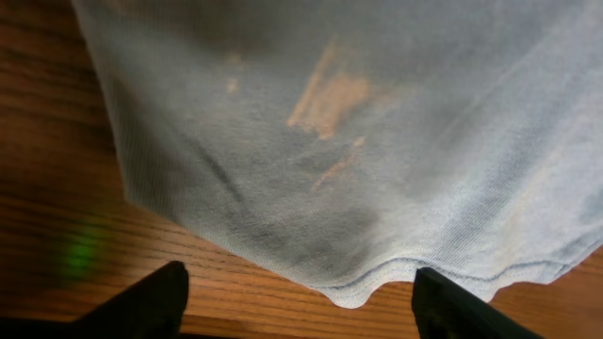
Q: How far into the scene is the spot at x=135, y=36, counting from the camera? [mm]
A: 68
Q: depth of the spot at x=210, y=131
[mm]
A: 86
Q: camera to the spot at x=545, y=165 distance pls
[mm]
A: 107
